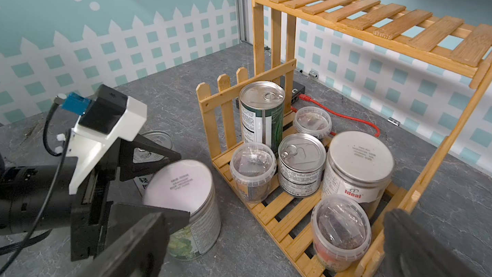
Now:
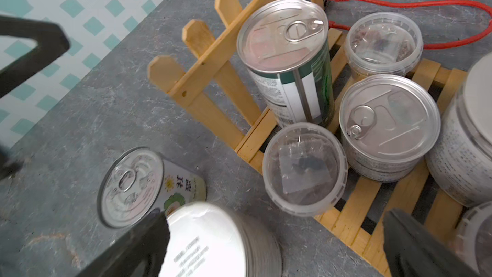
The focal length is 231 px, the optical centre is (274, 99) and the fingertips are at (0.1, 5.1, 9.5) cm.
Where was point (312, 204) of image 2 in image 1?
[251, 176]
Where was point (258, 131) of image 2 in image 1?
[230, 152]
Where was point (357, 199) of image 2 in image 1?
[277, 202]
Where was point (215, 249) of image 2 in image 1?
[196, 181]
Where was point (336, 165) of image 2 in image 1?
[269, 165]
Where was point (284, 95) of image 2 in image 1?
[255, 124]
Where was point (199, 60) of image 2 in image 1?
[220, 92]
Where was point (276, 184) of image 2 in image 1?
[236, 167]
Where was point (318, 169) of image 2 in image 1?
[260, 165]
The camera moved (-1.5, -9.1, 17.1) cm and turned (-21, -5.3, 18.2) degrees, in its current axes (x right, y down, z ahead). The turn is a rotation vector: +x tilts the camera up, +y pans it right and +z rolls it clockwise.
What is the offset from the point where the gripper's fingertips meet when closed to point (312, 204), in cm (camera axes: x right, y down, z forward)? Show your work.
In image 1: (251, 176)
Lens distortion: small
Corrected for the turn = (251, 176) rotated by (21, 5.3, -18.2) degrees = (284, 90)
Shift in y = 90 - 204 = -114 px
Pixels from centre = 90 - 99 = -9 px
Depth = (focal length * move down - pixels from centre * move ahead) / shift = (231 * (-9.1) - (-9) * 17.1) / (-114) = (-2102.1 - (-153.9)) / (-114) = -1948.2 / (-114) = 17.1 cm
Right of the camera ≈ 2.8 cm
Down from the camera ≈ 7.3 cm
Offset = (right, down, depth) - fingertips = (2.8, 7.3, 17.1) - (0.1, 5.1, 9.5) = (2.7, 2.2, 7.6) cm
Between the fingers? no
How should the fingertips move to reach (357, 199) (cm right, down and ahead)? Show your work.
In image 1: (277, 202)
Lens distortion: small
Corrected for the turn = (277, 202) rotated by (21, 5.3, -18.2) degrees = (314, 104)
Shift in y = 104 - 199 = -95 px
Pixels from centre = 104 - 99 = 5 px
Depth = (focal length * move down - pixels from centre * move ahead) / shift = (231 * (-9.1) - 5 * 17.1) / (-95) = (-2102.1 - 85.5) / (-95) = -2187.6 / (-95) = 23.0 cm
Right of the camera ≈ 8.3 cm
Down from the camera ≈ 9.4 cm
Offset = (right, down, depth) - fingertips = (8.3, 9.4, 23.0) - (0.1, 5.1, 9.5) = (8.2, 4.3, 13.5) cm
Between the fingers? no
